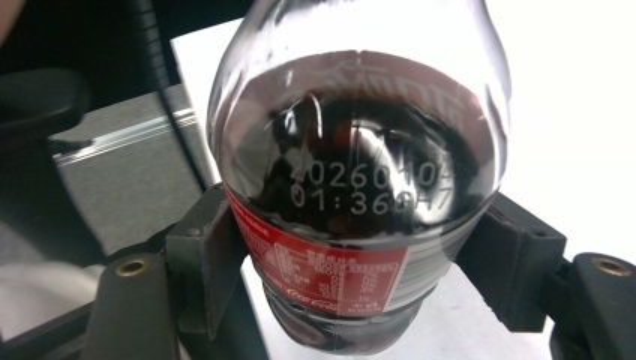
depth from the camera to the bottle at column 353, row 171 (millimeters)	60
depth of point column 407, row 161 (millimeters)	61
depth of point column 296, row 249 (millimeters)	66
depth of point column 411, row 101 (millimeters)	61
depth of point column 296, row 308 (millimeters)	81
